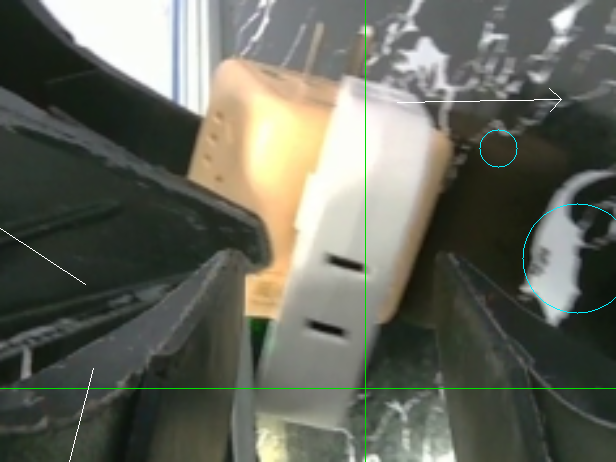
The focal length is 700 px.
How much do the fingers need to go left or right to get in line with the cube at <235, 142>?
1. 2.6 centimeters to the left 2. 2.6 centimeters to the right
1
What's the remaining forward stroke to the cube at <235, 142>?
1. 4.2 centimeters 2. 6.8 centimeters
1
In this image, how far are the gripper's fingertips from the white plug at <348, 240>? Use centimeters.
0.6 centimeters.
